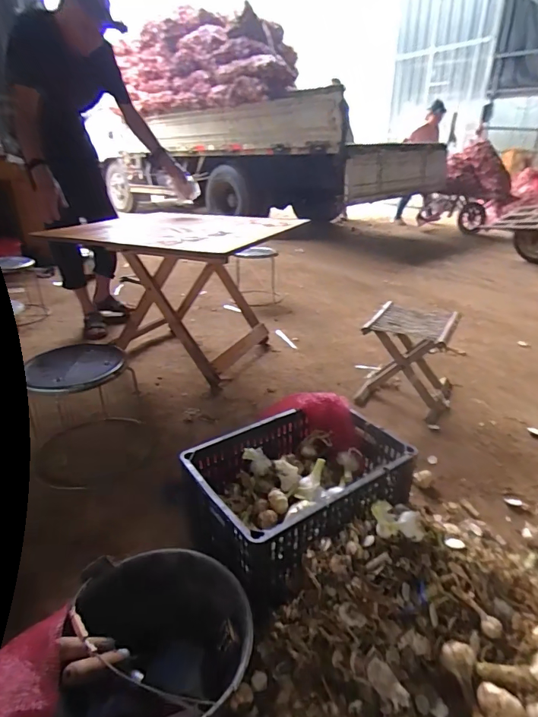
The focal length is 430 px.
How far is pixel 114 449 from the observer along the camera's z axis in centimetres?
133.1

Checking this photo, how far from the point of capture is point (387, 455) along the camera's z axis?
101.2 centimetres

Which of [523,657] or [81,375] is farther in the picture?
[81,375]

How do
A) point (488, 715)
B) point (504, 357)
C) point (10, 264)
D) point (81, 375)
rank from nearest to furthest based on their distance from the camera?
1. point (488, 715)
2. point (81, 375)
3. point (504, 357)
4. point (10, 264)

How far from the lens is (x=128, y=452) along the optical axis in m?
1.33

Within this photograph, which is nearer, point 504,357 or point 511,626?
point 511,626

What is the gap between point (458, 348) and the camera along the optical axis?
78.12 inches

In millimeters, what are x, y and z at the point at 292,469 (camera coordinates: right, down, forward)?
(54, 251, 970)

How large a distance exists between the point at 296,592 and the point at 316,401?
438mm

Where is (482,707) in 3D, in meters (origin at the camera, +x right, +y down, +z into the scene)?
(0.325, 0.530, 0.649)

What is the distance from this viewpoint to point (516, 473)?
1.20m

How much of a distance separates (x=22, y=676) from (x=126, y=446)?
2.651ft

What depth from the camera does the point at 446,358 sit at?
1894mm

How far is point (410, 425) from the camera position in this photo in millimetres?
1414

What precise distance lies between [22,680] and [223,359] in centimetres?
131.5

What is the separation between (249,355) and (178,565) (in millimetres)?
1213

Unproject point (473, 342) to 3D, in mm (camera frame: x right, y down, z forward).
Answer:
(979, -75, 2050)

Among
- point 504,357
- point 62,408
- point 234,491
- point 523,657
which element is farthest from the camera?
point 504,357

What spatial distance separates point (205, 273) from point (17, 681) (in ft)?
5.00

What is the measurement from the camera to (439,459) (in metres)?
1.25

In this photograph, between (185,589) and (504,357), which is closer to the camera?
(185,589)

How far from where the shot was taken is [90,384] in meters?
1.08

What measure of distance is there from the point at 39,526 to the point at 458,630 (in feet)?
2.95
